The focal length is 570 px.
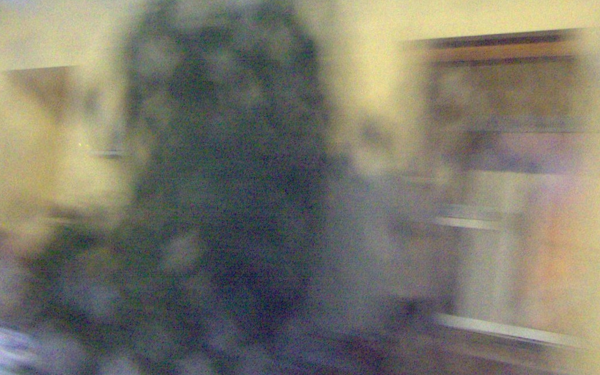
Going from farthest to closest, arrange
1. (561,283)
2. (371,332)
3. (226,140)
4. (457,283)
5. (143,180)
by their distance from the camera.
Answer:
1. (457,283)
2. (561,283)
3. (371,332)
4. (143,180)
5. (226,140)

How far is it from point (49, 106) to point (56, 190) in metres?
1.20

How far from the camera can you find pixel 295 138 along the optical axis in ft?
11.7

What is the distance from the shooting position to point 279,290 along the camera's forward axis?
11.5 ft

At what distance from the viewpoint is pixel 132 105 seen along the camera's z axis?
3.78 m

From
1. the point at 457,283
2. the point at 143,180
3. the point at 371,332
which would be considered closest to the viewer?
the point at 143,180

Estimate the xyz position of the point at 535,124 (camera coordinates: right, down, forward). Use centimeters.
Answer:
(230, -59, 563)

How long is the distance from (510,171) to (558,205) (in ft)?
1.82

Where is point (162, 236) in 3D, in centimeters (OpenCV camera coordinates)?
(-86, 30, 361)

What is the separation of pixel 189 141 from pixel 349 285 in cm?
211

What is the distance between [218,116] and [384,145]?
1877 mm

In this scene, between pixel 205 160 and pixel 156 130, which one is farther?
pixel 156 130

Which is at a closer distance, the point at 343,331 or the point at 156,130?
the point at 156,130

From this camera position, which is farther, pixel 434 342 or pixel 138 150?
pixel 434 342

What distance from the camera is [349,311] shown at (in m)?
4.94

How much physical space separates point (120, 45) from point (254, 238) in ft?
5.27

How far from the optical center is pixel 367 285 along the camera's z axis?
16.1ft

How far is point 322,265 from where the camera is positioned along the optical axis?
3.57 meters

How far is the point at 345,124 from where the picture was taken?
380cm

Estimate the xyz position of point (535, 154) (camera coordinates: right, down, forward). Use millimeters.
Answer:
(2287, -309, 5566)

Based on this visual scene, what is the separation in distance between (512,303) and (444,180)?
1337mm

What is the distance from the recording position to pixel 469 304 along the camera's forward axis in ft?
18.5

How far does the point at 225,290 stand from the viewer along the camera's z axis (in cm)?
343
